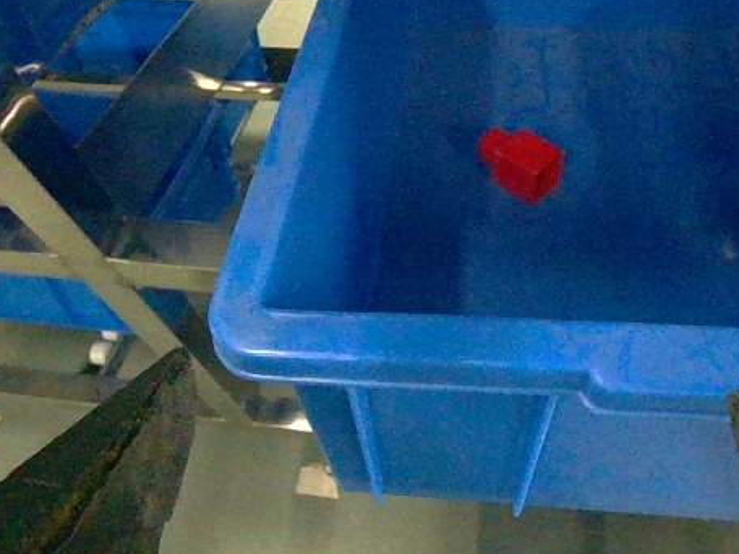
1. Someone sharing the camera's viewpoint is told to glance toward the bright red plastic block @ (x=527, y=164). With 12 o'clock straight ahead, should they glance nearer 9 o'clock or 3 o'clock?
3 o'clock.
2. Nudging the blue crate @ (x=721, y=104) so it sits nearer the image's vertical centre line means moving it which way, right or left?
Left.
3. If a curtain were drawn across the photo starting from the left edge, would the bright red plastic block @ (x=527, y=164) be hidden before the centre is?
No.
